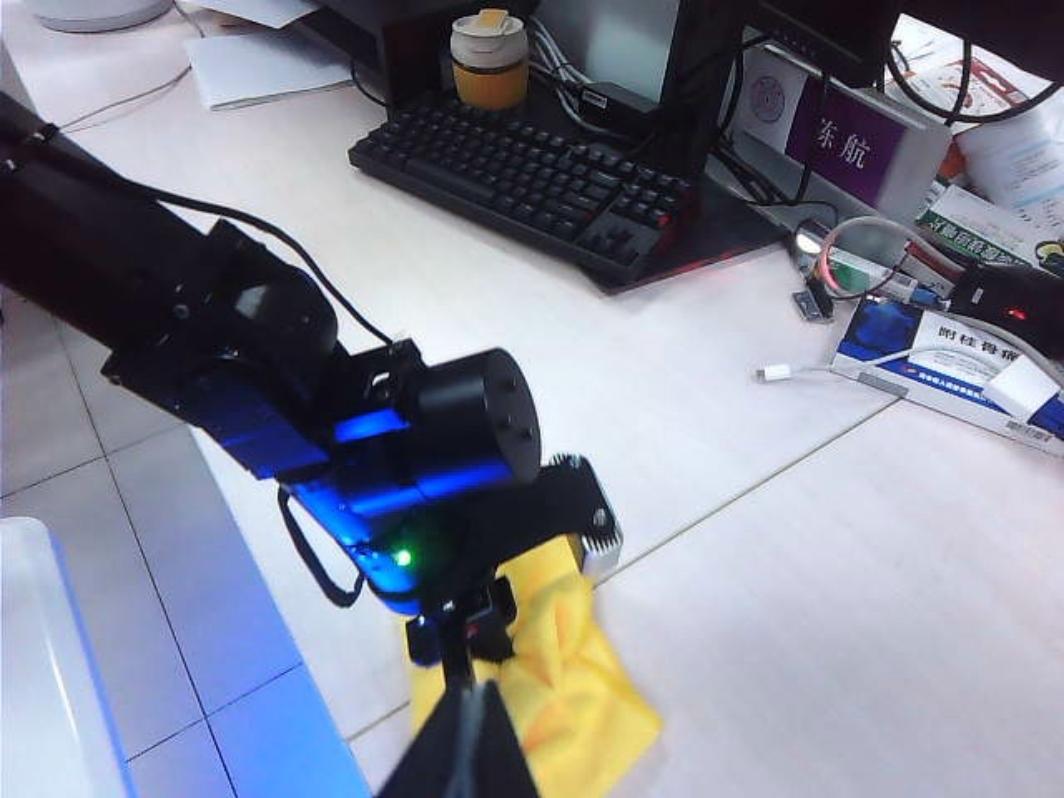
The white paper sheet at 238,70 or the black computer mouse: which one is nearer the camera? the black computer mouse
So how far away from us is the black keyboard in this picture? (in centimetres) 72.8 cm
